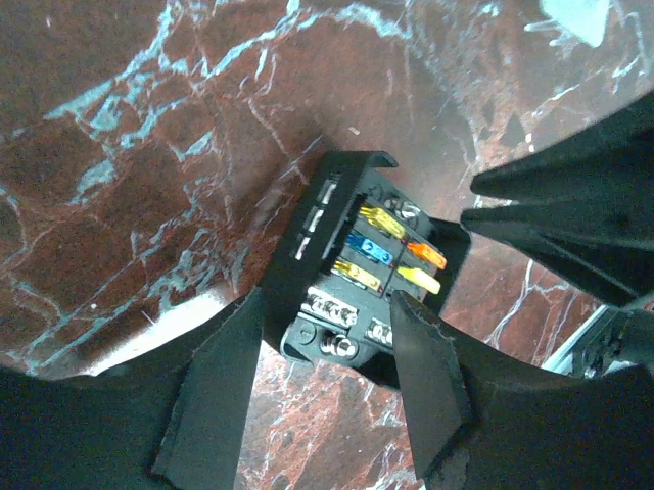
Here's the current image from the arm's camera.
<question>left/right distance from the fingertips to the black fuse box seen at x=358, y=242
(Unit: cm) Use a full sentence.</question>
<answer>Compared with the fingertips, the black fuse box seen at x=358, y=242 sits off to the side by 1.9cm right.</answer>
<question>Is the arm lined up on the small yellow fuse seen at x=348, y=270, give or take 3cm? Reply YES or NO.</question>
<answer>YES.</answer>
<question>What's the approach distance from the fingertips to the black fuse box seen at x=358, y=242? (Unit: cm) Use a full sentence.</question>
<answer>Along the gripper's pointing direction, the black fuse box seen at x=358, y=242 lies ahead of the fingertips by 2.4cm.</answer>
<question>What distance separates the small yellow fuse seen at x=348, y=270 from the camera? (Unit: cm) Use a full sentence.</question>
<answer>From where the picture was taken, the small yellow fuse seen at x=348, y=270 is about 16.3cm away.</answer>
